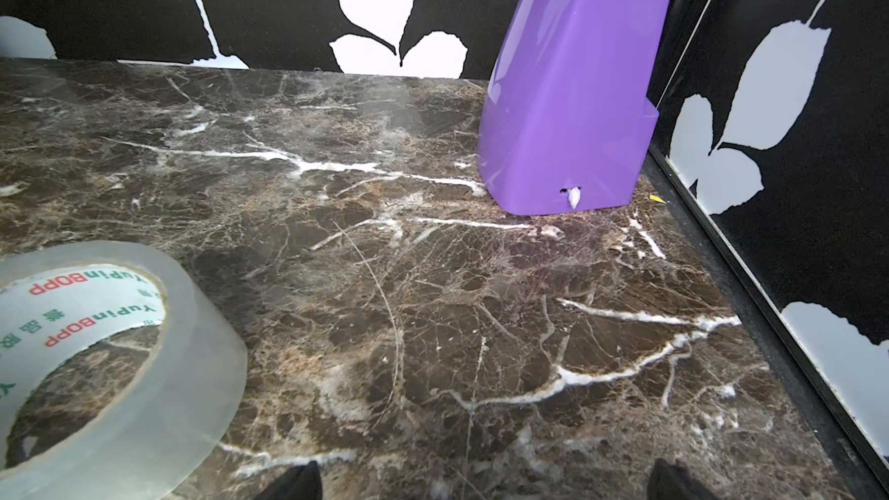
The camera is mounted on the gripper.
To line the hand up with the tape roll, how far left or right, and how far up or down? (Unit: cm) Roughly is fine. Answer: 17 centimeters left / 2 centimeters up.
What is the forward (approach-axis) distance from the jaw tips to the tape roll? (Unit: cm) Roughly is fine. Answer: 7 centimeters.
